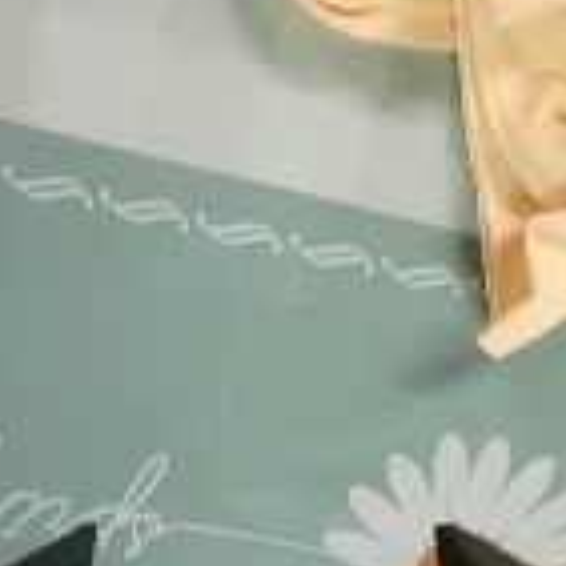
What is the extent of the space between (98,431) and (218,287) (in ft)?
0.25

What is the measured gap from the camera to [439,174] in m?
0.35

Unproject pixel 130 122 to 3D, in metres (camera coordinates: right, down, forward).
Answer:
(-0.055, -0.058, 0.340)

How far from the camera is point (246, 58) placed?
1.109 feet

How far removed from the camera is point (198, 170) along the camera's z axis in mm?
346

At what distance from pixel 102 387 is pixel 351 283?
10.6cm

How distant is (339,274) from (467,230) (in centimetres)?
5.2

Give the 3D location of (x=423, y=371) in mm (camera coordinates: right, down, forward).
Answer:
(56, 35, 369)

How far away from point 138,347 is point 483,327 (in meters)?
0.14

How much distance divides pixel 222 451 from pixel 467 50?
17.7 cm

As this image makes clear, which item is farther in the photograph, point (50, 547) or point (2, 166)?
point (2, 166)

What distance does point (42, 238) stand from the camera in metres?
0.35

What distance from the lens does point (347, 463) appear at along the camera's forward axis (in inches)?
14.74

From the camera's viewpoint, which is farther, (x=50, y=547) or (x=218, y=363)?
(x=218, y=363)

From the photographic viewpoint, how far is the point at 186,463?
36.9cm

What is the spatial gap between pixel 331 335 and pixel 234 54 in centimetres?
11.1

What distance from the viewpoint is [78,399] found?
1.180 feet

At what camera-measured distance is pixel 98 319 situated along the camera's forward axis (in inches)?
13.94

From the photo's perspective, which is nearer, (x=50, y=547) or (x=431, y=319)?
(x=50, y=547)

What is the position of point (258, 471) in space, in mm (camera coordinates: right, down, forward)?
(-10, 77, 372)

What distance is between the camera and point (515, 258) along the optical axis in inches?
13.61
